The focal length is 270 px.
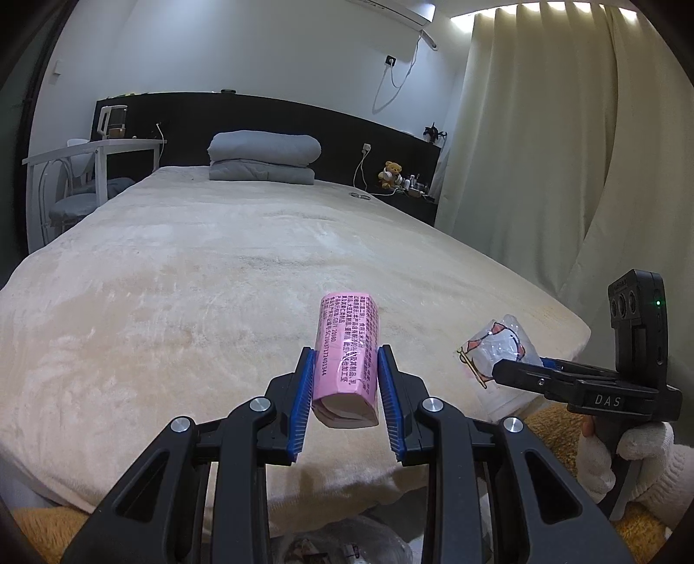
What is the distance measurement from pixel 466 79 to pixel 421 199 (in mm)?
1227

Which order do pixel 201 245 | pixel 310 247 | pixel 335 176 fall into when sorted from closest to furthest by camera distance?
1. pixel 201 245
2. pixel 310 247
3. pixel 335 176

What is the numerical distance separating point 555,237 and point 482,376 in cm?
142.4

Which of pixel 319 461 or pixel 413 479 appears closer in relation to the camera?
pixel 319 461

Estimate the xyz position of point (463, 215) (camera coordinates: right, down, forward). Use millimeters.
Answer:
(887, -568, 1880)

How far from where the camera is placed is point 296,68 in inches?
58.52

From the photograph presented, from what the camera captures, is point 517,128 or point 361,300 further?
point 517,128

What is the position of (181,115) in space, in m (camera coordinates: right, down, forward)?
(-1.171, -1.223, 1.309)

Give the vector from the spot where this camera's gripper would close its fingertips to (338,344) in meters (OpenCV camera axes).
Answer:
(-0.004, -0.012, -0.019)

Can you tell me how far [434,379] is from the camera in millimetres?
307

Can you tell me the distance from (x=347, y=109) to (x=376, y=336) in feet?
7.328

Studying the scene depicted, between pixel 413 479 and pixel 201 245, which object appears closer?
pixel 413 479

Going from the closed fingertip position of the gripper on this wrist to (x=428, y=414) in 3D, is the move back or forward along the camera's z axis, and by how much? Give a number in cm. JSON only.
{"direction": "back", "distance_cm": 5.7}

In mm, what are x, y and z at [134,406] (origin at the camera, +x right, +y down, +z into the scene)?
(-190, 104, 164)

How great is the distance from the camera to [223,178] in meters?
1.275

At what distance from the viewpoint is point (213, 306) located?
1.042 feet

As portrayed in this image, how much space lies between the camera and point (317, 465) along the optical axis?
19.2cm

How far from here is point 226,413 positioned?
203 mm

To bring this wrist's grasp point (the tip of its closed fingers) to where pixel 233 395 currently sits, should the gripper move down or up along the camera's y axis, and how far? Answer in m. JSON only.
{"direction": "down", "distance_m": 0.065}

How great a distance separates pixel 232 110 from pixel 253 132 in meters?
0.426

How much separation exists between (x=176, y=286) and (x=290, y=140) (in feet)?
4.625

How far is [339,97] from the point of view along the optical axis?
1732 mm

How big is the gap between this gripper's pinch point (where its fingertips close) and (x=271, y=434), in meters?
0.066

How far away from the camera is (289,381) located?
9.4 cm

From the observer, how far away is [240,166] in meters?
1.306

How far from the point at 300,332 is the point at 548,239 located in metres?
1.465

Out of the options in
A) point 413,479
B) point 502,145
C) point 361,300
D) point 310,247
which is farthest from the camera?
point 502,145
